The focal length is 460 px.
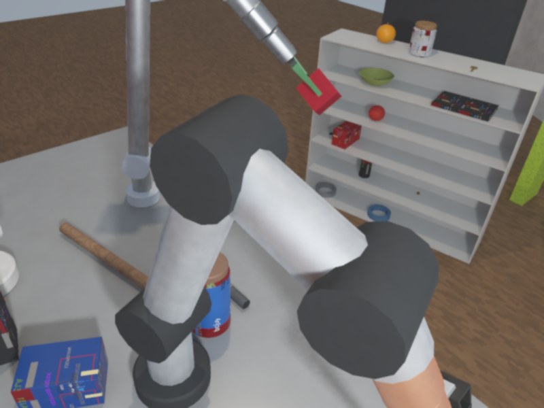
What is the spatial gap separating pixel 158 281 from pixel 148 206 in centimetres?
58.4

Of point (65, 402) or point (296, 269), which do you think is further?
point (65, 402)

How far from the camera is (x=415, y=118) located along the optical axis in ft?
6.436

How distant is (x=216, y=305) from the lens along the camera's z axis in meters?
0.768

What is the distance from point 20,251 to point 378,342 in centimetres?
86.7

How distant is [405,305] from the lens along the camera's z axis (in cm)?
35.1

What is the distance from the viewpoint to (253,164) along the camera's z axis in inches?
15.96

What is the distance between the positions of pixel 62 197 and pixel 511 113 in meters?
1.539

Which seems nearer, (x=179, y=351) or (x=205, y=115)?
(x=205, y=115)

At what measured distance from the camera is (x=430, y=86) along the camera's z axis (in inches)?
73.25

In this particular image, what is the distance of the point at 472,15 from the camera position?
6.012ft

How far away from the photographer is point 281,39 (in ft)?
2.920

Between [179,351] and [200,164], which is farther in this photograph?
[179,351]

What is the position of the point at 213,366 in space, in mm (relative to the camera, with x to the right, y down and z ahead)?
(-98, 271, 772)

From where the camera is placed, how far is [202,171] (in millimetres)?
395

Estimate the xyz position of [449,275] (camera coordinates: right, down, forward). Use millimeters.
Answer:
(720, 290, 1878)
